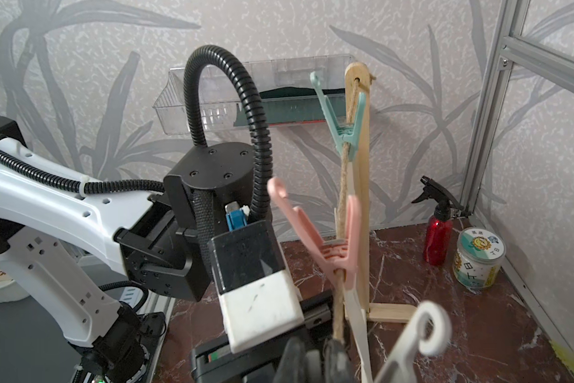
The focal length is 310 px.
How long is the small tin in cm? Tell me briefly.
11.3 cm.
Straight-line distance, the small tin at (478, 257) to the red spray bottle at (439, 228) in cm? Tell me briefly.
8.5 cm
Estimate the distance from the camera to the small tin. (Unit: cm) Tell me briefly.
Approximately 58.3 cm.
